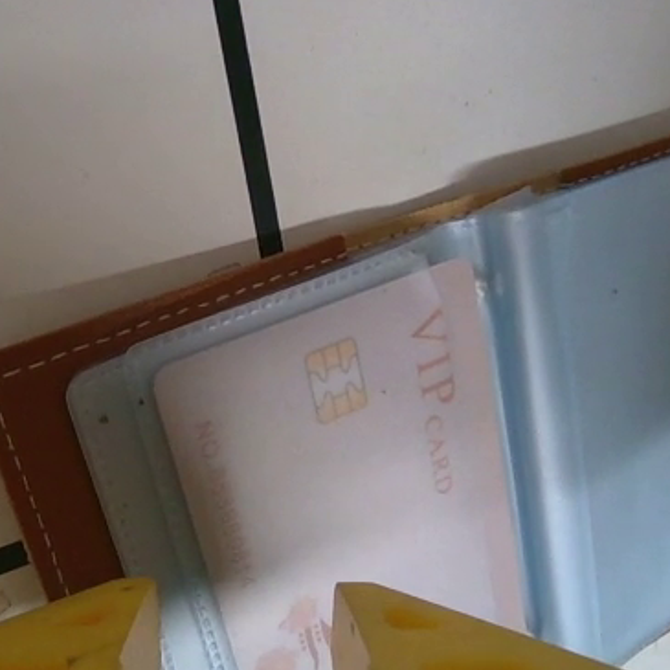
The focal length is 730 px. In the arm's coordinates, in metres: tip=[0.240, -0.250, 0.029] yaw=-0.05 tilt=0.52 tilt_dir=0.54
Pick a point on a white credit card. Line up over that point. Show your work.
White credit card: at (335, 434)
Spot straight below the gripper: (209, 575)
Error right in the picture ≈ 0.020 m
Error up in the picture ≈ 0.019 m
Picture right, in the arm's axes = (cos(yaw), sin(yaw)) = (cos(-0.05), sin(-0.05)) = (0.999, -0.050)
Picture up, in the arm's axes = (-sin(yaw), cos(yaw)) = (0.050, 0.999)
Move = error right × picture right + error up × picture up = 0.020 × (0.999, -0.050) + 0.019 × (0.050, 0.999) = (0.021, 0.018) m
New position = tip + move = (0.240, -0.250) + (0.021, 0.018) = (0.261, -0.232) m
Length of the move = √(0.021² + 0.018²) = 0.028 m
Lined up already (within 0.02 m)? 0.028 ≥ 0.02, so no
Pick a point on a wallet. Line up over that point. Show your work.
Wallet: at (542, 369)
Spot straight below the gripper: (209, 575)
Error right in the picture ≈ 0.059 m
Error up in the picture ≈ 0.026 m
Picture right, in the arm's axes = (cos(yaw), sin(yaw)) = (cos(-0.05), sin(-0.05)) = (0.999, -0.050)
Picture up, in the arm's axes = (-sin(yaw), cos(yaw)) = (0.050, 0.999)
Move = error right × picture right + error up × picture up = 0.059 × (0.999, -0.050) + 0.026 × (0.050, 0.999) = (0.060, 0.023) m
New position = tip + move = (0.240, -0.250) + (0.060, 0.023) = (0.300, -0.227) m
Length of the move = √(0.060² + 0.023²) = 0.064 m
Lined up already (within 0.02 m)? 0.064 ≥ 0.02, so no
